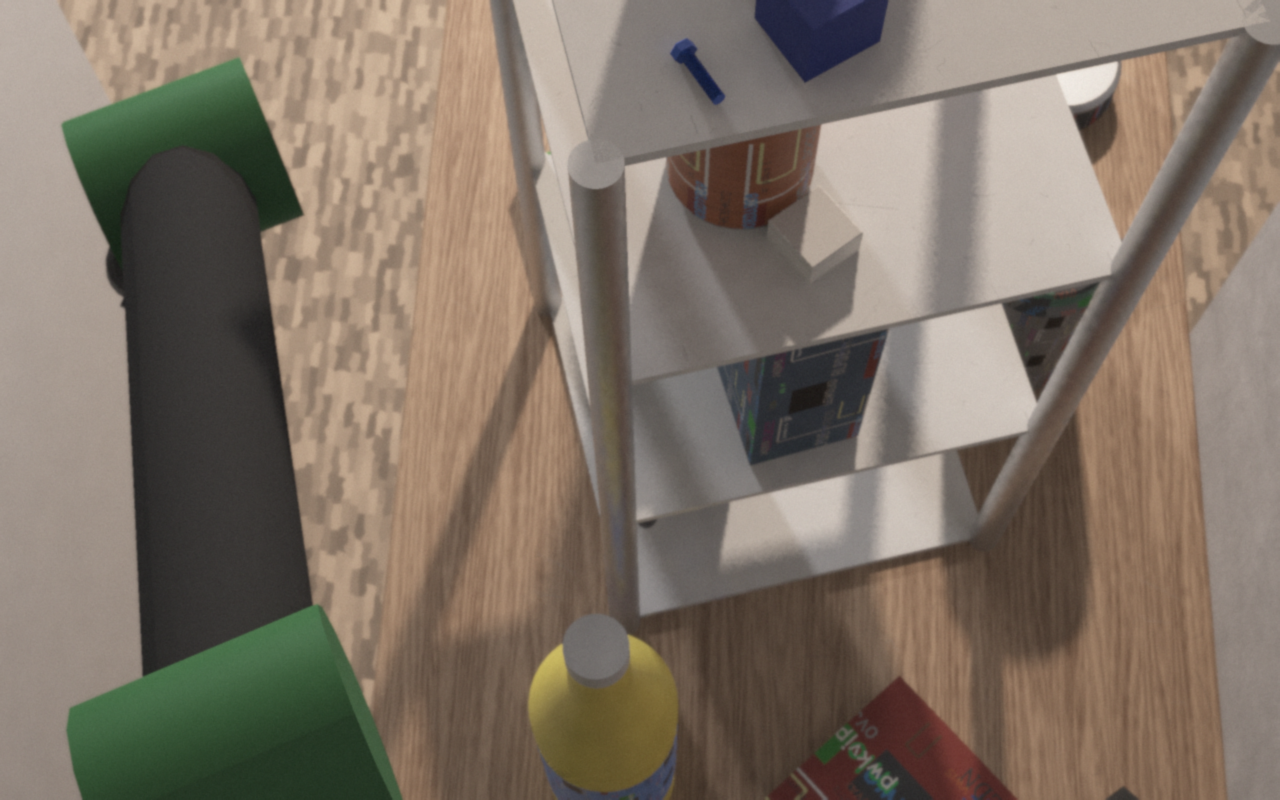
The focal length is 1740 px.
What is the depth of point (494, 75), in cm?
124.3
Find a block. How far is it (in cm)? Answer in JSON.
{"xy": [814, 234], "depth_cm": 74.9}
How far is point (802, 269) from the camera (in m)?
0.754
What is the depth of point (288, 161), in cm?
212.6
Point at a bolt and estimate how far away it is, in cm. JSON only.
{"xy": [697, 69], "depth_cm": 57.6}
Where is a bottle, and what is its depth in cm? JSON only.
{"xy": [605, 715], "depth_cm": 82.8}
